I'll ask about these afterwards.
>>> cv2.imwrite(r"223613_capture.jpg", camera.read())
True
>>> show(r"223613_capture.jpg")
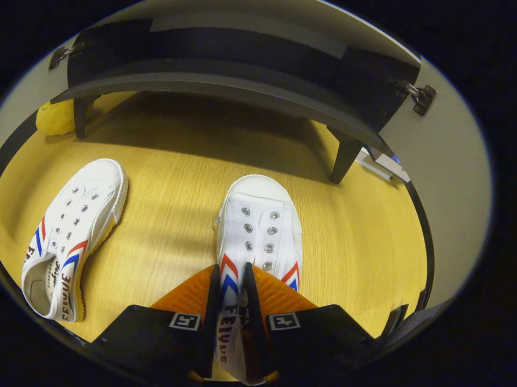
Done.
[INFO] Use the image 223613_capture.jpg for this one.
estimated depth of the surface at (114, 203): 11.5 cm
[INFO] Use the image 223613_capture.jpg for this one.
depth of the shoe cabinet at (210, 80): 12.2 cm
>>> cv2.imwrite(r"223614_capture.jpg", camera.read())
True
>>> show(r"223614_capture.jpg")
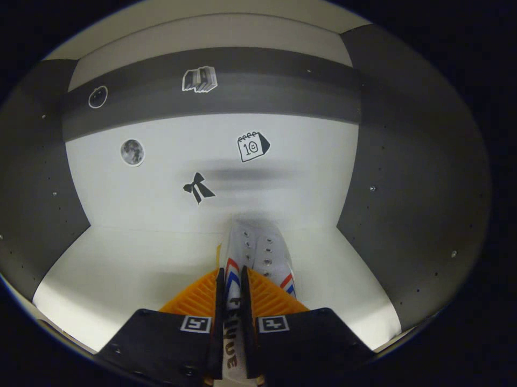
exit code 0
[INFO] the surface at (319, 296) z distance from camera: 15.0 cm
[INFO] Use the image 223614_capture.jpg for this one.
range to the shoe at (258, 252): 17.9 cm
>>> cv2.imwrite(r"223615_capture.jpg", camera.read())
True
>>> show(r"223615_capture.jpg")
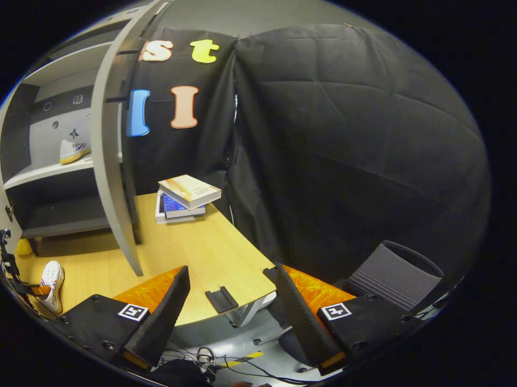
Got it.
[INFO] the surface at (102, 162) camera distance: 13.6 cm
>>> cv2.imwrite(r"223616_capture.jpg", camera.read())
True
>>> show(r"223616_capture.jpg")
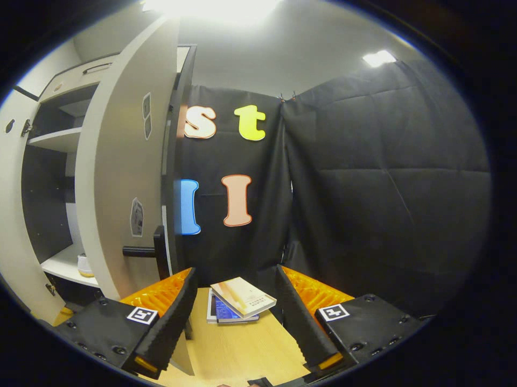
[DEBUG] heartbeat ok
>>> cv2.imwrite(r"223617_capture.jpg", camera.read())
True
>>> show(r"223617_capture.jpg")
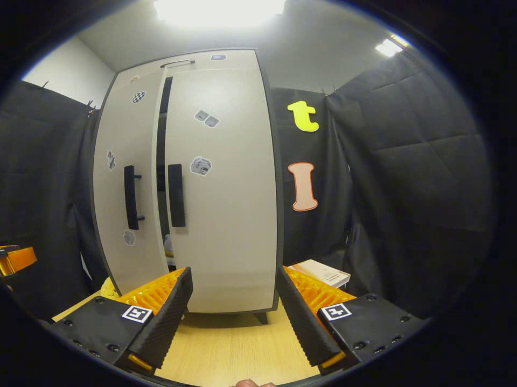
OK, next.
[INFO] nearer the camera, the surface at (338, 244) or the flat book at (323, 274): the flat book at (323, 274)
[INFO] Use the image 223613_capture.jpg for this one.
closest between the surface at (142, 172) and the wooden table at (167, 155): the surface at (142, 172)
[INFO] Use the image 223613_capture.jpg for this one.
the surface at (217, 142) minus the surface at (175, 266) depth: 10.6 cm
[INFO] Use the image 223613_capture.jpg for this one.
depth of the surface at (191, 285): 9.8 cm
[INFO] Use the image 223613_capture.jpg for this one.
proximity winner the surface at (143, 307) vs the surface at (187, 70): the surface at (143, 307)
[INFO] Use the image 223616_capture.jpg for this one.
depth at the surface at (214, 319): 46.9 cm
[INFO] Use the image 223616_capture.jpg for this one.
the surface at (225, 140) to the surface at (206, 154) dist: 14.5 cm
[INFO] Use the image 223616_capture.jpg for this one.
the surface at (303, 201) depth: 89.0 cm
